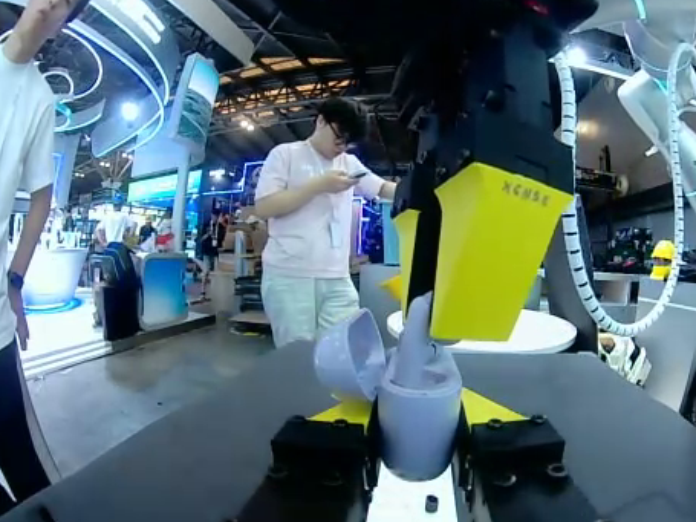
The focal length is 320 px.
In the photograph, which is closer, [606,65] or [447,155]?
[447,155]

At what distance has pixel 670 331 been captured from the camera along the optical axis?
1101mm

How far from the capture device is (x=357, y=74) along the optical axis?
516.2 centimetres

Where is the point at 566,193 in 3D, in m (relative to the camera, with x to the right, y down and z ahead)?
(0.044, -0.015, 0.054)

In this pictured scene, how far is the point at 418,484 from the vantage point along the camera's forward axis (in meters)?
0.225

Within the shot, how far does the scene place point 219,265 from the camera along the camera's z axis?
158.70 inches

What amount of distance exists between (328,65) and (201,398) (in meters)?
5.984

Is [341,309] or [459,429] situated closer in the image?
[459,429]

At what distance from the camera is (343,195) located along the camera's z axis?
4.143 feet

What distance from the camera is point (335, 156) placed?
4.097 feet

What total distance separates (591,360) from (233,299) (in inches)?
149.03

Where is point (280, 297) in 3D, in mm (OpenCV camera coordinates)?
(-246, 129, 1145)

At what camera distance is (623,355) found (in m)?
0.945

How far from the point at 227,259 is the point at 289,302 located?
3.126 m

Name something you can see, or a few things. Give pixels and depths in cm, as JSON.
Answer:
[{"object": "earbud case", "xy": [421, 432], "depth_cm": 8.0}]

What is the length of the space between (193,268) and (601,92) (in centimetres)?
771.0

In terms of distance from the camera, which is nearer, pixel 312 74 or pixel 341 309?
pixel 341 309

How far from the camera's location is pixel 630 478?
0.515ft
